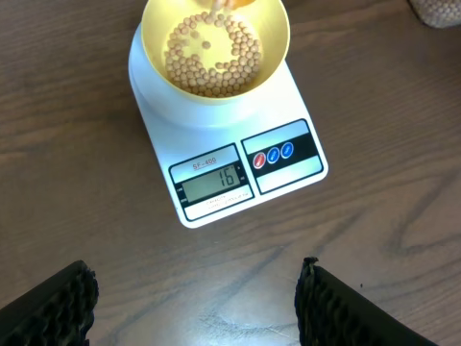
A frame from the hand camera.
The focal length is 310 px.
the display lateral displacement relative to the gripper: 2cm to the right
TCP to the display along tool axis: 19cm
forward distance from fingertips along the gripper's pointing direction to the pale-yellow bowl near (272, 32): 22cm
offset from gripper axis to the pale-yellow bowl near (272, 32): 6cm to the right and 6cm up
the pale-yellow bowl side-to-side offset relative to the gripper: 6cm to the right
